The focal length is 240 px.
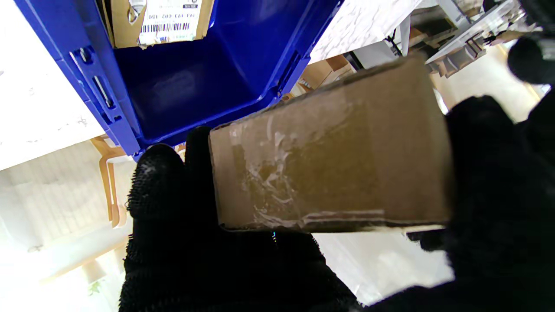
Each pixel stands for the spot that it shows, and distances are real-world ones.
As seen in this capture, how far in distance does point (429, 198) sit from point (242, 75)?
12.27 inches

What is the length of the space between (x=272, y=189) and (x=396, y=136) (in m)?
0.041

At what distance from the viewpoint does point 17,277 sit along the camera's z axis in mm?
378

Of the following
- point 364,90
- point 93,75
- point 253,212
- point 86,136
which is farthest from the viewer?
point 86,136

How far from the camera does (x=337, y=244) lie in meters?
0.730

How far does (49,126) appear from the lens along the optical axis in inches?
13.44

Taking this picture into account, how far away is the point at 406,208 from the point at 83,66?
0.503 ft

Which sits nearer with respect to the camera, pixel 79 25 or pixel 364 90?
pixel 364 90

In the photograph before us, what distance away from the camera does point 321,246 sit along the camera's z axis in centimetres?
69.8

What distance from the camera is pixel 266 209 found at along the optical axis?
0.270 feet

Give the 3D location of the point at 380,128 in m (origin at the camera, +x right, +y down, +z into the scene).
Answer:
(0.028, -0.008, 0.062)

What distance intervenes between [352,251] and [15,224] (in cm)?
79.0

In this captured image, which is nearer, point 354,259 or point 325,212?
point 325,212

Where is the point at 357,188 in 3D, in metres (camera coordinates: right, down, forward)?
(0.024, 0.008, 0.066)

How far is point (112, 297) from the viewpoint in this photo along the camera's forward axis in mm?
451

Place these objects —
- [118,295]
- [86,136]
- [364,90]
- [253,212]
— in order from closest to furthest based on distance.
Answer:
[364,90], [253,212], [86,136], [118,295]

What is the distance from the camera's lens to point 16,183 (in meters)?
0.413

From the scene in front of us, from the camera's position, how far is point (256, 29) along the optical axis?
0.922ft

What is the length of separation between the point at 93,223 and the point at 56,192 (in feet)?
0.288

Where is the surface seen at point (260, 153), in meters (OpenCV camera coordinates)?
(-0.004, -0.002, 0.082)

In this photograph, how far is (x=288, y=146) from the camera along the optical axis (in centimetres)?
7.6

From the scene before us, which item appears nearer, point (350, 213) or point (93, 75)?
point (350, 213)

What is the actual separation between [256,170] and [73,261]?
541 mm
